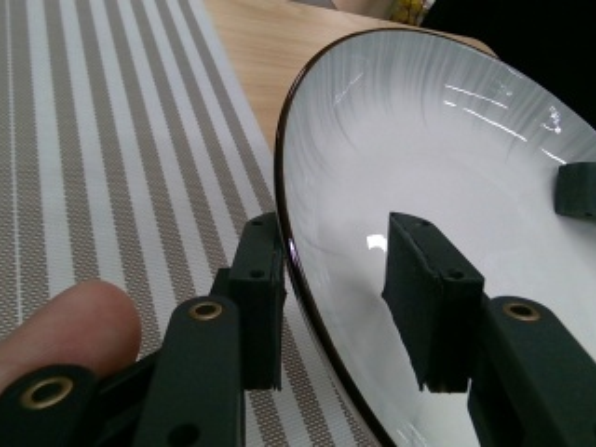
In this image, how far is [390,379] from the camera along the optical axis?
0.316ft

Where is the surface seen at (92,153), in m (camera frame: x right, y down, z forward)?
(-0.124, -0.042, 0.243)

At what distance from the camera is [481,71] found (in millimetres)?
188

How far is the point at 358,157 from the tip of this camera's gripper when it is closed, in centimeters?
5.8

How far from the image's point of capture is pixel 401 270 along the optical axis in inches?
3.66

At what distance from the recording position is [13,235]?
0.20 meters

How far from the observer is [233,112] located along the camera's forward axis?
31.7 cm

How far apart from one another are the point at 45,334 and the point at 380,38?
0.519 feet

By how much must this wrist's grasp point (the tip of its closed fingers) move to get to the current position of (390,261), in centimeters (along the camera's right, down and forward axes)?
(1.2, 0.3, -1.0)

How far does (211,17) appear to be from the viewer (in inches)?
15.38

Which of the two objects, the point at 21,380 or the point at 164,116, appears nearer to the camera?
the point at 21,380

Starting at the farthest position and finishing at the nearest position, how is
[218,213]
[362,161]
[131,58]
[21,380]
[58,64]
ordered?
[131,58]
[58,64]
[218,213]
[362,161]
[21,380]

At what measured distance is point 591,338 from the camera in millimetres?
153

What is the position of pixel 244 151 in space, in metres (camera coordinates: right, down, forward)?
(-0.039, -0.052, 0.295)

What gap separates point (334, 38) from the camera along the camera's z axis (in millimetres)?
468

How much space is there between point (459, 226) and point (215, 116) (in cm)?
20.9

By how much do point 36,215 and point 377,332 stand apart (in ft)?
0.63

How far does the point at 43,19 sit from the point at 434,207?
0.32 metres

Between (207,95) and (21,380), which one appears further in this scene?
(207,95)

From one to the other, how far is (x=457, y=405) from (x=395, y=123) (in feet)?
0.38

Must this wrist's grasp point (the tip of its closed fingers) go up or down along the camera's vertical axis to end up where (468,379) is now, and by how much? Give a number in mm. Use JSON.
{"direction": "down", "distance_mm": 24}

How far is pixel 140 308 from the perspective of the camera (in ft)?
0.66

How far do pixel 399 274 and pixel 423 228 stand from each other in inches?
0.48

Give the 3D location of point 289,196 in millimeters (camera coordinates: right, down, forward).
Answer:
(-2, -7, 105)

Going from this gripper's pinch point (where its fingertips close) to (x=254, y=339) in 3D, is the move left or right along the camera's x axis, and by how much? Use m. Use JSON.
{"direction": "left", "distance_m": 0.019}

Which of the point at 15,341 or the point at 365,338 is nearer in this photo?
the point at 15,341

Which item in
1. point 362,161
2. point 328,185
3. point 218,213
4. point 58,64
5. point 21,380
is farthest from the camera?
point 58,64
